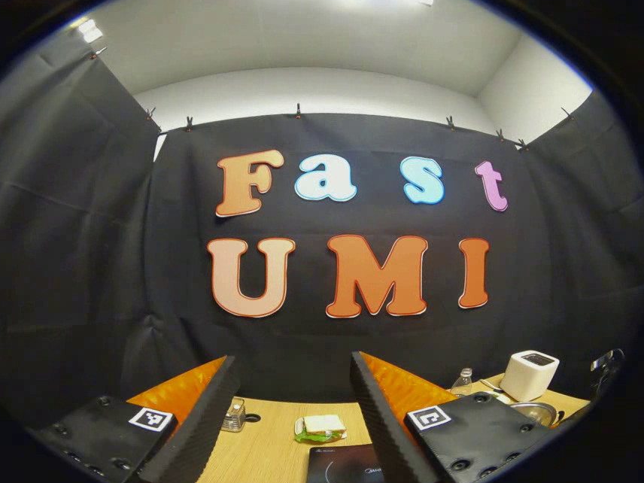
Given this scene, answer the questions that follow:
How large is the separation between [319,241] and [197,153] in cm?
71.9

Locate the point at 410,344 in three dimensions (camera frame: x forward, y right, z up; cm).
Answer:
(72.6, 31.9, -39.8)

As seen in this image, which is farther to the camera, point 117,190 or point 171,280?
point 171,280

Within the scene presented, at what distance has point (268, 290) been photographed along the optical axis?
2.486 feet

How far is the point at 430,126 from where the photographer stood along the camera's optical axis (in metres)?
1.018

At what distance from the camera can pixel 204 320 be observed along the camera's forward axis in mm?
739

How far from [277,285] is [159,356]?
53.6 cm

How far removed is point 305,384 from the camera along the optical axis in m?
0.701

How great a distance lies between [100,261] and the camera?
1.569 feet

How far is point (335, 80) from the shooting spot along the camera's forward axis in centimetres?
201.8

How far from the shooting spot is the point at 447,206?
2.816 ft

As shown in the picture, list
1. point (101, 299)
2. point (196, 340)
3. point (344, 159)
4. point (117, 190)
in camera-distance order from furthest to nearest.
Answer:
1. point (344, 159)
2. point (196, 340)
3. point (117, 190)
4. point (101, 299)

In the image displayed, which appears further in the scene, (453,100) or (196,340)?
(453,100)

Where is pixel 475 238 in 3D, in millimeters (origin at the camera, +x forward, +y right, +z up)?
(819, 617, 20)

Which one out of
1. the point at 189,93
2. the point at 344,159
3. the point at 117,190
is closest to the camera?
the point at 117,190

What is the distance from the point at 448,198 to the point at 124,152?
4.131ft

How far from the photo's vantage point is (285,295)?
0.753 meters

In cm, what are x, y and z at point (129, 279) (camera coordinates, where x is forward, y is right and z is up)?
(60.3, -63.6, -14.2)

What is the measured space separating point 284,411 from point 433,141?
4.549 ft

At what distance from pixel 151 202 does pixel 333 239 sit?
732mm

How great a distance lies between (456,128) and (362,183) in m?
0.758

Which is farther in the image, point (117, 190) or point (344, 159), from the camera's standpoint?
point (344, 159)

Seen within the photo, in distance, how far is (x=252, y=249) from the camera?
0.796m
